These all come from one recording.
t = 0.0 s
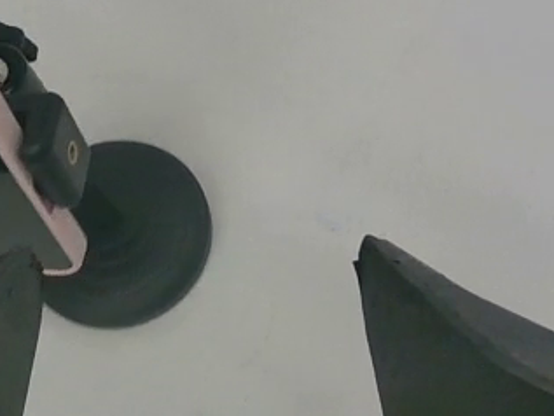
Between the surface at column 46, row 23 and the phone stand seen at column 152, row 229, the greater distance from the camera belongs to the surface at column 46, row 23.
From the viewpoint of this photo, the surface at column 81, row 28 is 18.0 inches away.
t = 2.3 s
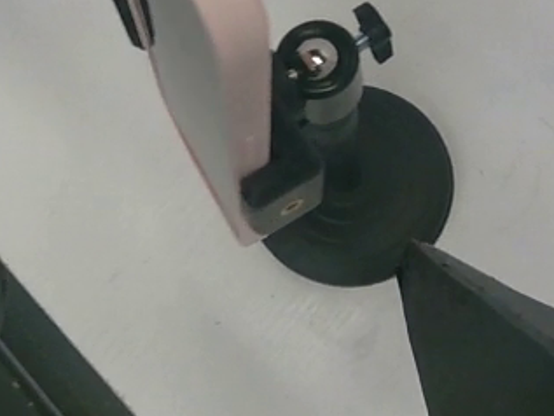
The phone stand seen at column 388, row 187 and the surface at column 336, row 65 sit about 6.3 inches from each other.
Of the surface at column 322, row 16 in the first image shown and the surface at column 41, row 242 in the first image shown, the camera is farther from the surface at column 322, row 16 in the first image shown.
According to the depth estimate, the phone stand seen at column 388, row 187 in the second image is 14.4 inches from the camera.
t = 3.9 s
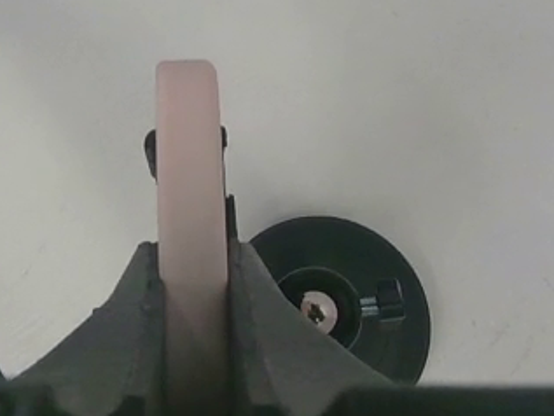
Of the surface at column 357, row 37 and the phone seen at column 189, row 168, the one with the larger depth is the surface at column 357, row 37.
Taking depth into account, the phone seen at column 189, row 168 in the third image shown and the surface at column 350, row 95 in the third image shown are 11.0 inches apart.
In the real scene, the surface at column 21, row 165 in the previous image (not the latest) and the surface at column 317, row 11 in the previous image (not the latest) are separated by 8.1 inches, point to point.
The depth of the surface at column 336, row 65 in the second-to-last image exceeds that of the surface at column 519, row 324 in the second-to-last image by 4.5 inches.
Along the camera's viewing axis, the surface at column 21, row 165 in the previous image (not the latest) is 16.3 inches out.
